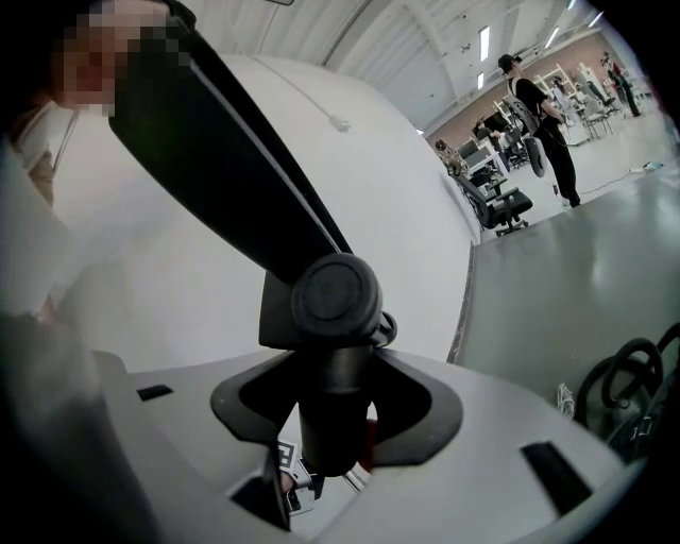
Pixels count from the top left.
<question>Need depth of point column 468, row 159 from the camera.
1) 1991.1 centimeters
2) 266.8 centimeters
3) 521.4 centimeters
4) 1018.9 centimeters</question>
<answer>2</answer>
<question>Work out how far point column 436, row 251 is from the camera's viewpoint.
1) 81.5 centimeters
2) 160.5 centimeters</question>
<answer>1</answer>
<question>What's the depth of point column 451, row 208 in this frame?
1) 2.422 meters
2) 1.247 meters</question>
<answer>2</answer>
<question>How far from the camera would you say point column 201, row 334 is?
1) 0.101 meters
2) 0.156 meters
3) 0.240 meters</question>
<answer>3</answer>
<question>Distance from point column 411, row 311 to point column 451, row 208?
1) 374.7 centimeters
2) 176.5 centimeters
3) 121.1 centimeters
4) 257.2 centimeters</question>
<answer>3</answer>
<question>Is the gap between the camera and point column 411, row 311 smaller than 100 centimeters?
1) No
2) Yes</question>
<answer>2</answer>
